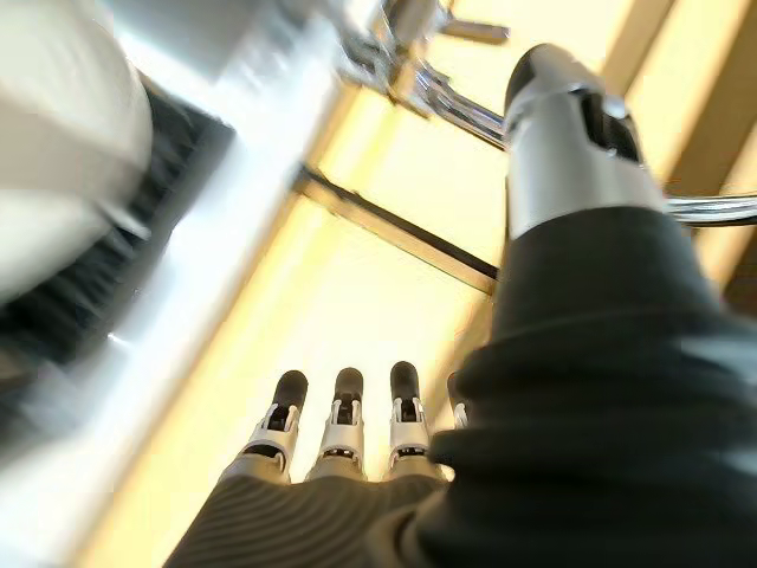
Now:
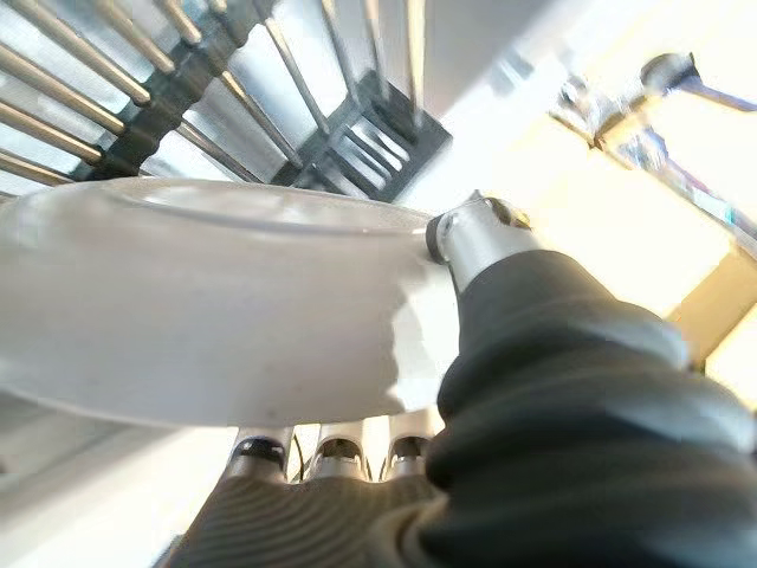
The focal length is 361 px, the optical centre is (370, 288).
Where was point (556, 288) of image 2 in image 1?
on the gripper
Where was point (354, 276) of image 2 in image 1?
out of view
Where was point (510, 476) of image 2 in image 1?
on the gripper
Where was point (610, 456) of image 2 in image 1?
on the gripper
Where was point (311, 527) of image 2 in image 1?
on the gripper
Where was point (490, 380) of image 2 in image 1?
on the gripper
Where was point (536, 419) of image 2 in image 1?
on the gripper
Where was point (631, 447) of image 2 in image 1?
on the gripper
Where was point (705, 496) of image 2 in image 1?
on the gripper
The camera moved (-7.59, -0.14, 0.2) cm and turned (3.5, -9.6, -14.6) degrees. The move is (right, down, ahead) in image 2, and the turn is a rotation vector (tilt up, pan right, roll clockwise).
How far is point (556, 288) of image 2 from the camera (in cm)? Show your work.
In image 1: it moves with the camera, so can't triangulate
Depth ~ 5.6 cm
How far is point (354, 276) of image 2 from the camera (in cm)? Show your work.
In image 1: out of view, so can't triangulate
Depth ~ 10.1 cm
